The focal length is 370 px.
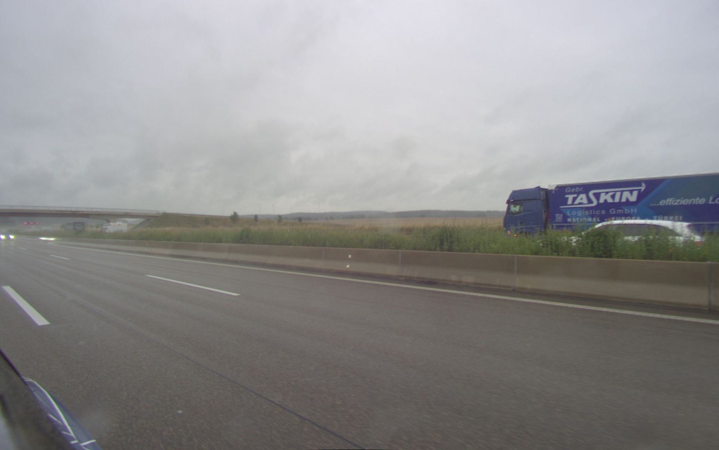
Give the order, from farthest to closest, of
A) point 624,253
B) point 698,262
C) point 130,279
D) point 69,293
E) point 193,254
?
1. point 193,254
2. point 130,279
3. point 69,293
4. point 624,253
5. point 698,262

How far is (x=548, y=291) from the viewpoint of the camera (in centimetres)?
852

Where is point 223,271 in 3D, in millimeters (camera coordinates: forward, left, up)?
(14176, 4937, -1771)

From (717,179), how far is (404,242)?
55.3 feet

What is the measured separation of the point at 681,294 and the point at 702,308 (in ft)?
1.23

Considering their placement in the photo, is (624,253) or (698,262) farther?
(624,253)

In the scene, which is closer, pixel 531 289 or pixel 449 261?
pixel 531 289

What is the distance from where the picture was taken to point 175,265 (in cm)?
1694

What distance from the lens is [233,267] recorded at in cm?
1590

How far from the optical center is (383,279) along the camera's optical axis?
38.6ft

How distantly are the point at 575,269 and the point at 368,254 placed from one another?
606 centimetres

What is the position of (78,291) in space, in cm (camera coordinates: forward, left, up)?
(948, 699, -166)

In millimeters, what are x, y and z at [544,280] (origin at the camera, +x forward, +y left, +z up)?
(8692, -4432, -1280)

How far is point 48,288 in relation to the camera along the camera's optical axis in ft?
33.1

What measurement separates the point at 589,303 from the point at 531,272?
1.35 m

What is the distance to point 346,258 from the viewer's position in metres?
13.1

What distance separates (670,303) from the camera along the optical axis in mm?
7105

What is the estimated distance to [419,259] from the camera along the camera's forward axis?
36.5 ft

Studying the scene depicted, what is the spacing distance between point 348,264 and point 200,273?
551cm

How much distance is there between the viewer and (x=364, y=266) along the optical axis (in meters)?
12.5

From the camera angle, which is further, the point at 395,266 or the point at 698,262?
the point at 395,266

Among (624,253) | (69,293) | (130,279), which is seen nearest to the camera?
(624,253)

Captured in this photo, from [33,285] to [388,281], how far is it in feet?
33.7
